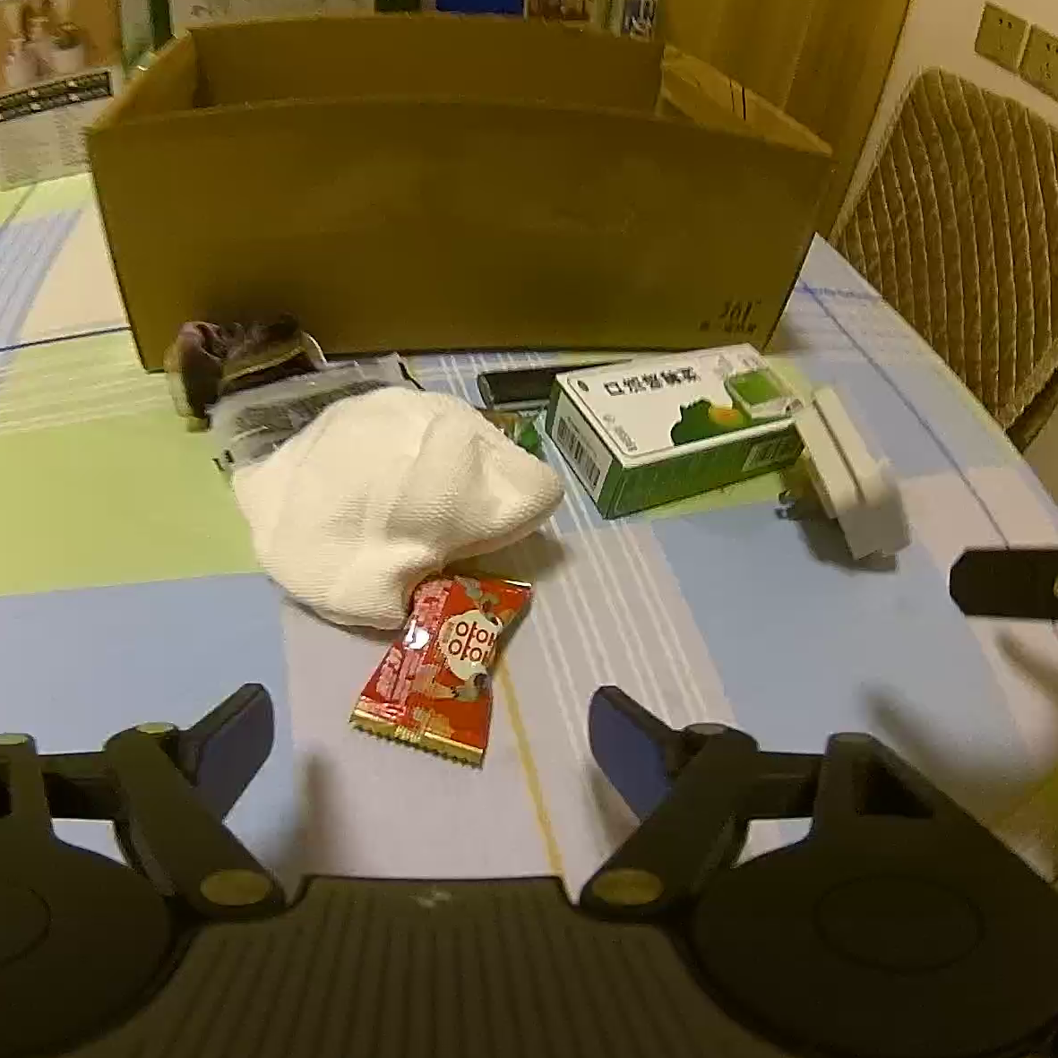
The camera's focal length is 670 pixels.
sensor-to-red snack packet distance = 8 inches
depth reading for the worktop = 10 inches
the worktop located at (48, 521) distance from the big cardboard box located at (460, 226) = 8 inches
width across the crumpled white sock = 4 inches
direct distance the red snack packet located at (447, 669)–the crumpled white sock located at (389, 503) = 2 inches
